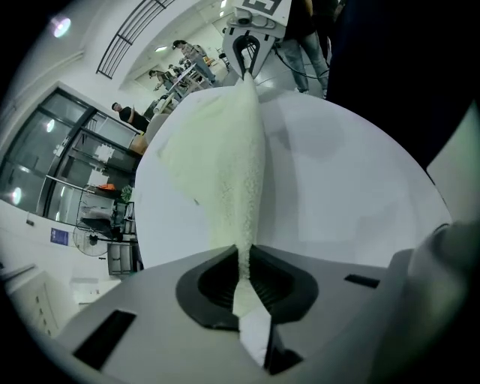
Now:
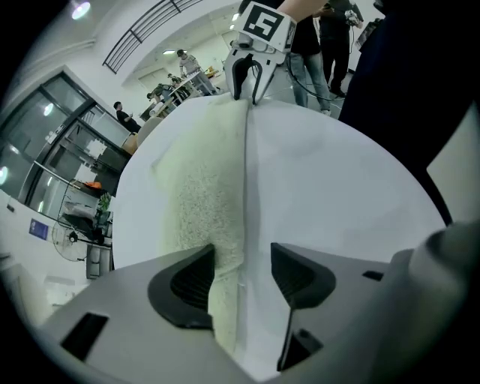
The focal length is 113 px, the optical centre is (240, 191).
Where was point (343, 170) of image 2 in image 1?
[321, 137]
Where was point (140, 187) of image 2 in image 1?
[159, 175]
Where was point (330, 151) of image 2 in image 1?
[311, 124]
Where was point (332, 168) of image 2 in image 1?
[312, 136]
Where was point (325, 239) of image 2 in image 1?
[307, 187]
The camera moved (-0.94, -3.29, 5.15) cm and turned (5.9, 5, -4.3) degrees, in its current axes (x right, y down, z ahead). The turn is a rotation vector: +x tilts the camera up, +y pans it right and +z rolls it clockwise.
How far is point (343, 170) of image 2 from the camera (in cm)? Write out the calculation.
Match in image 1: (321, 137)
Lens distortion: too large to triangulate
Estimated depth ≈ 10.8 cm
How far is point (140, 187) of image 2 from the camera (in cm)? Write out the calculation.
Match in image 1: (159, 175)
Lens distortion: too large to triangulate
Estimated depth ≈ 28.1 cm
